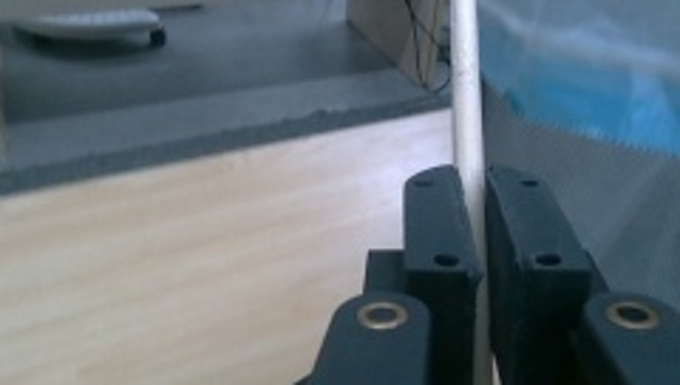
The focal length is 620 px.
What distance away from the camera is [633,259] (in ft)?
1.077

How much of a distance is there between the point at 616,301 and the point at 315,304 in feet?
1.139

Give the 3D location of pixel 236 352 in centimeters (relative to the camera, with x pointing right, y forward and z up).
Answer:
(-6.0, 37.7, -9.5)

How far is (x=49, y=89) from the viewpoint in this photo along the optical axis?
5.926 feet

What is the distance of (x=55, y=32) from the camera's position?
1.880 metres

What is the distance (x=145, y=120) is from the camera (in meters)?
1.697

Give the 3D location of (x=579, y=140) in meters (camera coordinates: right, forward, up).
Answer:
(0.126, 0.311, 0.027)

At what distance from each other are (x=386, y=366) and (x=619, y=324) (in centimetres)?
2.7

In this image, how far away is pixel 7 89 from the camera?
1796 mm

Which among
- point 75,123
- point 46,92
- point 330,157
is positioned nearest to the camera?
point 330,157

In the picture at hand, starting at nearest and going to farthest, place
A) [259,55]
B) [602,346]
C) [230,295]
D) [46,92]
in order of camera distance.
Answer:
1. [602,346]
2. [230,295]
3. [46,92]
4. [259,55]

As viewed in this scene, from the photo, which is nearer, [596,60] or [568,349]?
[568,349]

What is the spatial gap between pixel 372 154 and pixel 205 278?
7.72 inches

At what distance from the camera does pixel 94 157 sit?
1.553 meters

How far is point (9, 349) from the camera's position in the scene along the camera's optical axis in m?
0.375

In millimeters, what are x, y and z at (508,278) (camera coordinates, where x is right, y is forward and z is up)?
(23, 81, -12)

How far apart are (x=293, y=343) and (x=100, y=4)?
4.252ft

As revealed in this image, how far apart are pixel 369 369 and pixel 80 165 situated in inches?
62.31

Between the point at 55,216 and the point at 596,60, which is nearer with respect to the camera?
the point at 596,60

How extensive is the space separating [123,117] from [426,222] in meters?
1.734

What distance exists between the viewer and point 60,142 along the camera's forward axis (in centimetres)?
160.0

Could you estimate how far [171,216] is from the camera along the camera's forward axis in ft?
1.558
